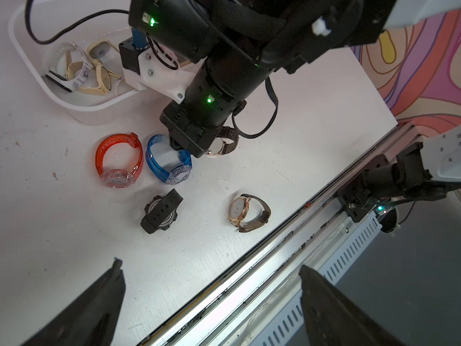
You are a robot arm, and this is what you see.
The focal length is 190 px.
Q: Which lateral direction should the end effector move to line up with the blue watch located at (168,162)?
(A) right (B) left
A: B
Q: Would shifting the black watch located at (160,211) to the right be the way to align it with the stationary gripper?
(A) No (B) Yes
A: B
